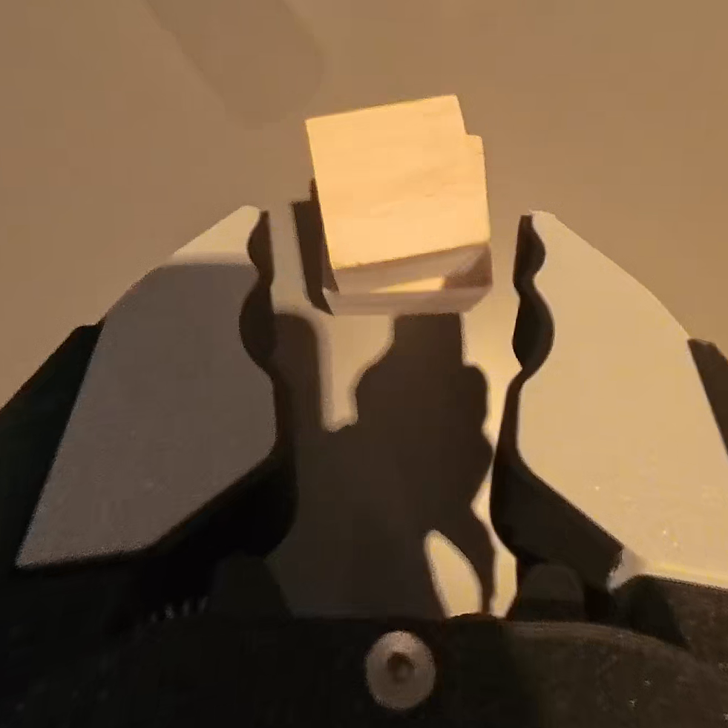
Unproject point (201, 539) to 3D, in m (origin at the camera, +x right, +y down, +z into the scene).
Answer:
(-0.017, 0.018, 0.071)

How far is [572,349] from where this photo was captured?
0.280 ft

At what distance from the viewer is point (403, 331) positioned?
225mm

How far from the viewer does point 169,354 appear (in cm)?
8.7

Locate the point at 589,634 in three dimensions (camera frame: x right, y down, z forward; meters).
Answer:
(0.019, 0.022, 0.055)

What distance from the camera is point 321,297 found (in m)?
0.227

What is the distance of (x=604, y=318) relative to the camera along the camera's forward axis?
3.54 inches

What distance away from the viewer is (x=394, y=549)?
0.726 ft

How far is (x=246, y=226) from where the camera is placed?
11.2 cm

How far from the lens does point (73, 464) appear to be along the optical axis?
74 millimetres

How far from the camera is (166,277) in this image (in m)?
0.100

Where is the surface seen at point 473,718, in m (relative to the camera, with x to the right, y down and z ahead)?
(0.009, 0.026, 0.052)
